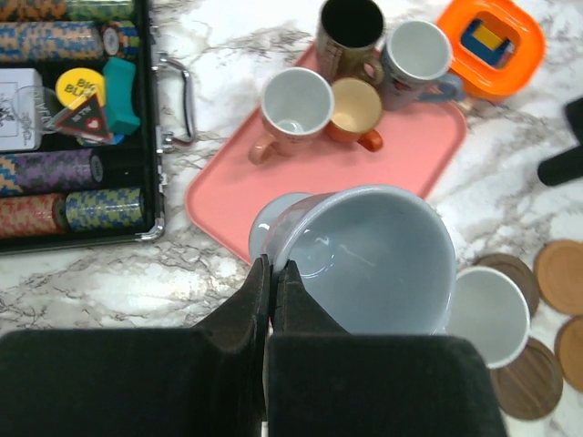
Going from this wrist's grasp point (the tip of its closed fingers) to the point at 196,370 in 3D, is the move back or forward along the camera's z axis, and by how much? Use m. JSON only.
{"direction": "back", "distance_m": 0.110}

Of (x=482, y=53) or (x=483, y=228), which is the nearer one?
(x=483, y=228)

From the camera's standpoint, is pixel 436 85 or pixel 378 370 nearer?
pixel 378 370

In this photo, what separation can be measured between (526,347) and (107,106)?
1.734 feet

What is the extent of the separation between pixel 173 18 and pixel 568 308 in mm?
586

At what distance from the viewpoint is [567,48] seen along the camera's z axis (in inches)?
19.44

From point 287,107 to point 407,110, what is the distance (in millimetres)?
168

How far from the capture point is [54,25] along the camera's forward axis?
36.5cm

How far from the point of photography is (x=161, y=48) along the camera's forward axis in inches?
16.62

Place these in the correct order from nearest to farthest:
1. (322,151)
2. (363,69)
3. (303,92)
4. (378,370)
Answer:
(378,370), (303,92), (363,69), (322,151)

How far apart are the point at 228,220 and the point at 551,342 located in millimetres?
398

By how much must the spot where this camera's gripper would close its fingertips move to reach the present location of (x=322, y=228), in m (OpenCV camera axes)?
(0.022, -0.015, 0.047)

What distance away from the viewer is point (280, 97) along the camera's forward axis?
1.147 ft

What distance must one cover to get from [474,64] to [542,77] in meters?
0.155

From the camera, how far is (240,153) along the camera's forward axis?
40.6 cm

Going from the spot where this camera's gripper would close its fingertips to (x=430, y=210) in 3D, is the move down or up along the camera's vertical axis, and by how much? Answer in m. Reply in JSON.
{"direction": "up", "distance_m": 0.024}

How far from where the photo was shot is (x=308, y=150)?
417 mm

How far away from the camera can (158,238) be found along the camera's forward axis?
0.381 meters

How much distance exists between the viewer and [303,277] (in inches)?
8.01

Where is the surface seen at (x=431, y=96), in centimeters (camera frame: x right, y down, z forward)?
(15.9, -14.6, 41.1)

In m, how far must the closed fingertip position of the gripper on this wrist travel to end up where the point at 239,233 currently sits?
0.246

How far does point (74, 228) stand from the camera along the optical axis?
339mm

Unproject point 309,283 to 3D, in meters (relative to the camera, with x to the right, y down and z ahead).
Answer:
(0.009, 0.034, 0.202)

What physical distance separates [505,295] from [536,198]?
0.201 meters

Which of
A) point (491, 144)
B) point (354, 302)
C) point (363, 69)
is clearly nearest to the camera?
point (354, 302)

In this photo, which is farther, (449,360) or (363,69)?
(363,69)

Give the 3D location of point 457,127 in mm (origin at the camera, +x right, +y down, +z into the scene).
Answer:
(205, -120, 443)
